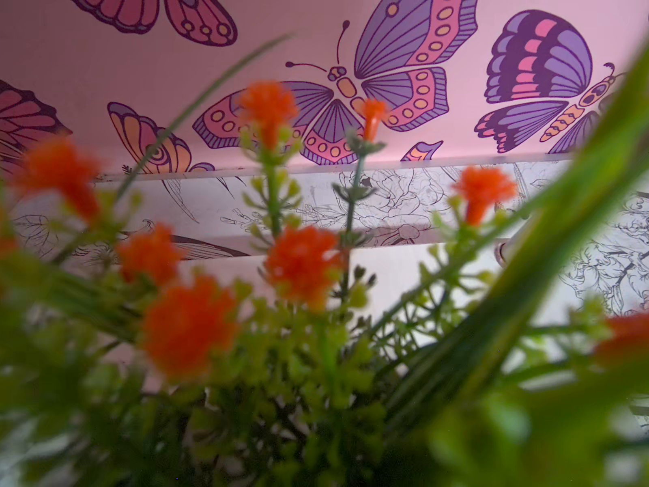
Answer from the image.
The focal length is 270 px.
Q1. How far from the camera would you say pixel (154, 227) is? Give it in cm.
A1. Approximately 28.5 cm.

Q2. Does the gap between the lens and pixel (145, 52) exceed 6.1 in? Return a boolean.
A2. True

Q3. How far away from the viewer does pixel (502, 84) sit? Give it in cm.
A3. Roughly 32.0 cm from the viewpoint.

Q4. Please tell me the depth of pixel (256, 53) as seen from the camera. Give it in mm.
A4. Looks like 258 mm.

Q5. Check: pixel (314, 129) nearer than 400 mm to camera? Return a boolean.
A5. True

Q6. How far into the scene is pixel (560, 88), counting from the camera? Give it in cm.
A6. Around 33.9 cm.

